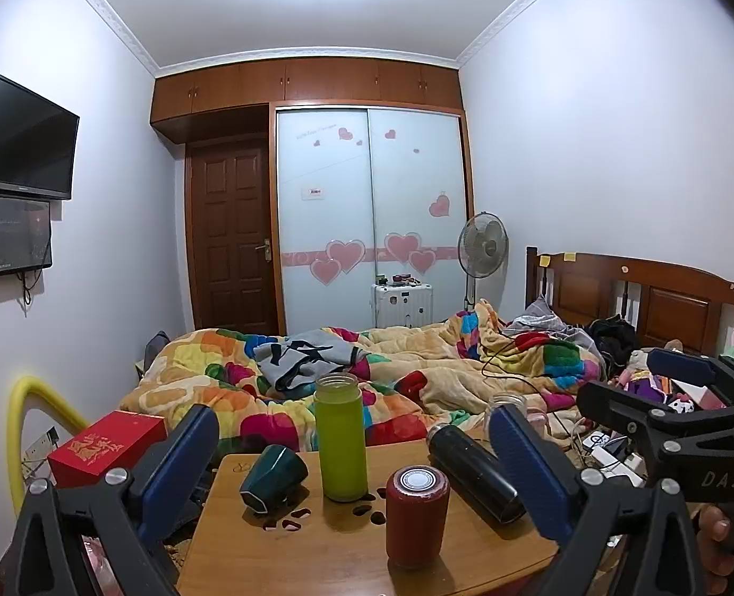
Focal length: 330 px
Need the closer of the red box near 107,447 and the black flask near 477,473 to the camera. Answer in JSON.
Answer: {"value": "black flask"}
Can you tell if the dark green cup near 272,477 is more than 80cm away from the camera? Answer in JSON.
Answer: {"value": false}
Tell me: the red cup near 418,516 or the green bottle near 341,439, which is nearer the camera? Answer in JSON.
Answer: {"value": "red cup"}
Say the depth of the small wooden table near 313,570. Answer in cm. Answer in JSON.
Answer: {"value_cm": 26.7}
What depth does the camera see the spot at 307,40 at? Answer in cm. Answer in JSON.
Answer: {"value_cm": 191.0}
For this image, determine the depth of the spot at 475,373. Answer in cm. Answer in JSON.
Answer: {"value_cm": 93.6}
